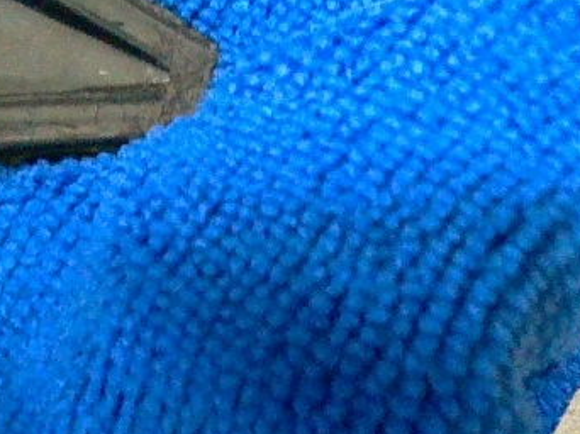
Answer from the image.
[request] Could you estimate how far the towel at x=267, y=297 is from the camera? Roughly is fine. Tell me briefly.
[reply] Roughly 6 cm from the viewpoint.
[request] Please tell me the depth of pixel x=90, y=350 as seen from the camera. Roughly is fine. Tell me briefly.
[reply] About 6 cm from the camera.
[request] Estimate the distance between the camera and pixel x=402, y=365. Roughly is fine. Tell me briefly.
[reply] Estimated at 6 cm.
